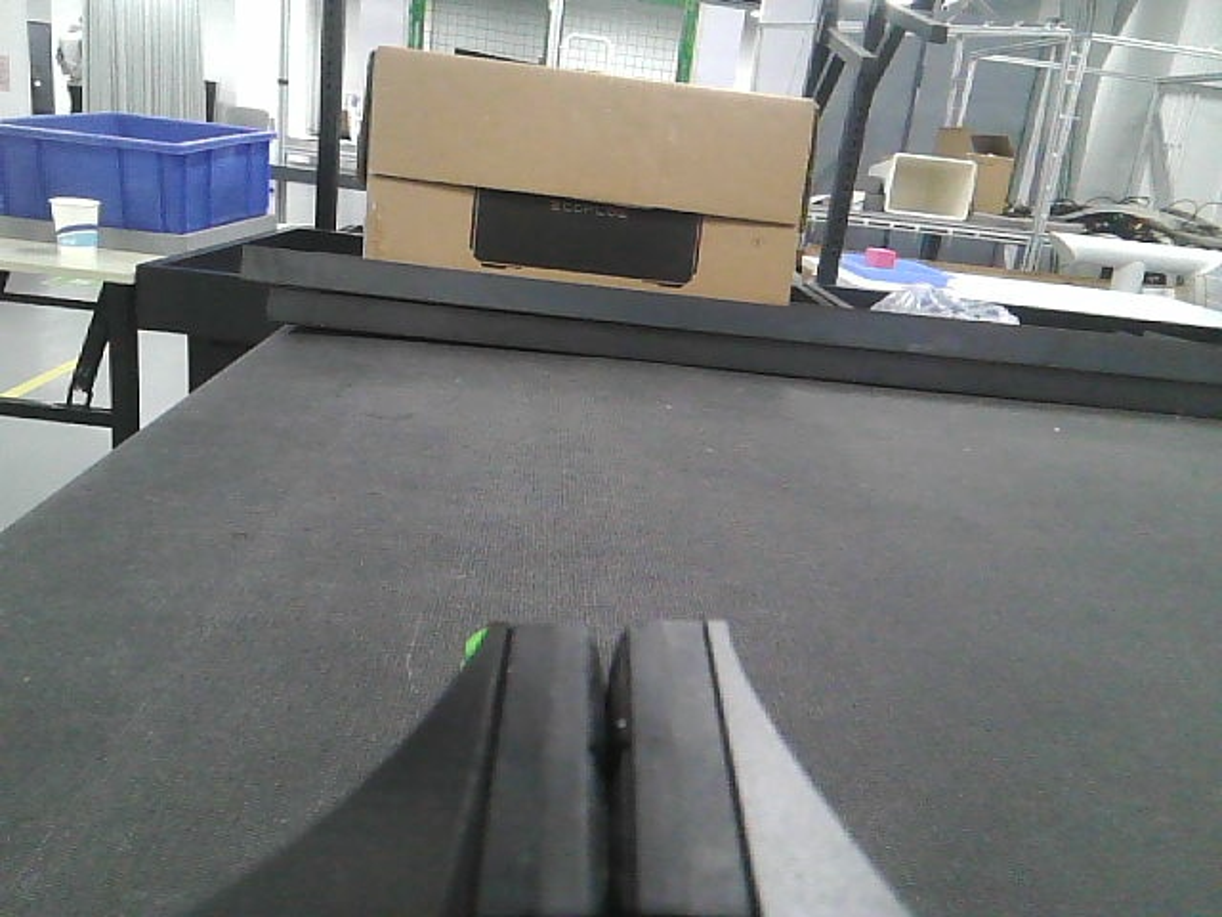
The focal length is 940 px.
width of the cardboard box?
About 0.2 meters, judging by the image.
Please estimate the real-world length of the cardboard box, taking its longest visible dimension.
I make the cardboard box about 0.4 meters.
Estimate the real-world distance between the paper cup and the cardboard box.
Around 0.8 meters, point to point.
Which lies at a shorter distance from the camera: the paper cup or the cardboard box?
The cardboard box is closest.
